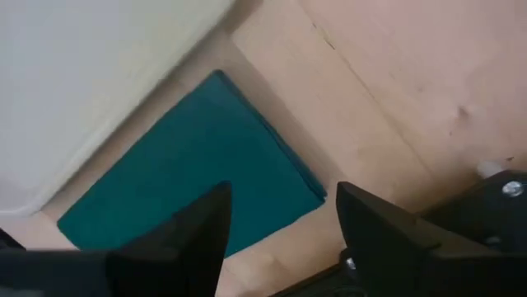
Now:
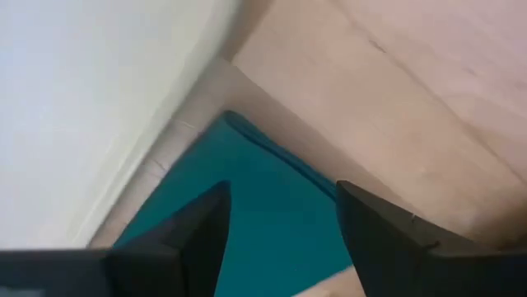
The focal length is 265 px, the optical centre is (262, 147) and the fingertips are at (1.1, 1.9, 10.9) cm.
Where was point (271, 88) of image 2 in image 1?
[254, 61]
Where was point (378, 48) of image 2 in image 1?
[330, 45]
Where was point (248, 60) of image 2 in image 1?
[242, 38]
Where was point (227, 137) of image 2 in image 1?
[219, 94]
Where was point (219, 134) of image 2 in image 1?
[213, 89]
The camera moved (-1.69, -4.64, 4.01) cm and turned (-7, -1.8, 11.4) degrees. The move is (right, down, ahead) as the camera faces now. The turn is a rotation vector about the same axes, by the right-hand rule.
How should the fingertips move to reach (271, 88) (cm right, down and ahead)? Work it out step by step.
In image 1: (254, 61)
Lens distortion: small
Corrected for the turn = (254, 61) rotated by (7, 1.8, -11.4) degrees = (241, 27)
Shift in y = 27 - 88 = -61 px
Pixels from centre = 27 - 147 = -120 px
Depth = (focal length * move down - pixels from centre * move ahead) / shift = (265 * (-4.64) - (-120) * 4.01) / (-61) = (-1229.6 - (-481.2)) / (-61) = -748.4 / (-61) = 12.3 cm
Right of the camera = (x - centre x) * depth / focal length = (271 - 262) * 12.3 / 265 = 0.4 cm
Down from the camera = (y - centre y) * depth / focal length = (88 - 147) * 12.3 / 265 = -2.7 cm
Offset = (right, down, depth) - fingertips = (0.4, -2.7, 12.3) - (1.1, 1.9, 10.9) = (-0.7, -4.6, 1.4) cm
Between the fingers? no
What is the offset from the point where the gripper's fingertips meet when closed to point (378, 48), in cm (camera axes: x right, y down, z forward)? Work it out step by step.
In image 1: (330, 45)
Lens distortion: small
Corrected for the turn = (330, 45) rotated by (7, 1.8, -11.4) degrees = (317, -8)
Shift in x = 317 - 378 = -61 px
Pixels from centre = 317 - 262 = 55 px
Depth = (focal length * move right - pixels from centre * move ahead) / shift = (265 * (-1.69) - 55 * 4.01) / (-61) = (-447.85 - 220.55) / (-61) = -668.4 / (-61) = 11.0 cm
Right of the camera = (x - centre x) * depth / focal length = (378 - 262) * 11.0 / 265 = 4.8 cm
Down from the camera = (y - centre y) * depth / focal length = (48 - 147) * 11.0 / 265 = -4.1 cm
Offset = (right, down, depth) - fingertips = (4.8, -4.1, 11.0) - (1.1, 1.9, 10.9) = (3.7, -6.0, 0.1) cm
Between the fingers? no
